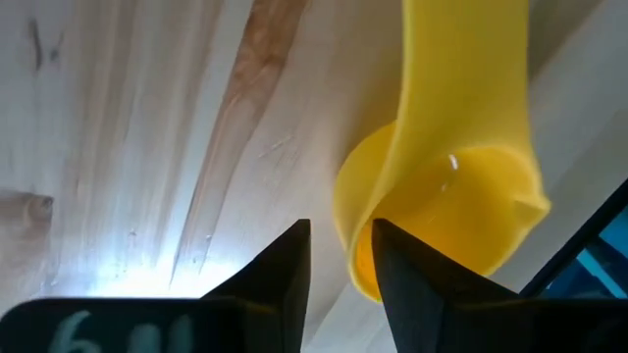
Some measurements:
Input: After a 7 cm push forward along its pointing axis, is the end effector still shy of the yellow measuring cup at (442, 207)?
Output: No
Input: Which way must you shift to be aligned with the yellow measuring cup: left or right?
Output: Right
